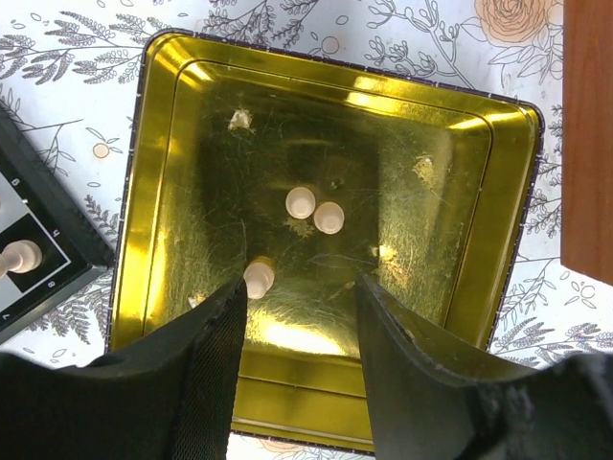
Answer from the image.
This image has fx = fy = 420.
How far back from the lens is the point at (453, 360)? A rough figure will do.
73 millimeters.
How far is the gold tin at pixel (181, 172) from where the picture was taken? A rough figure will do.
221 millimeters.
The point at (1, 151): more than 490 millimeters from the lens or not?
Nope.
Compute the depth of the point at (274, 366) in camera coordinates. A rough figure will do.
240 millimeters.
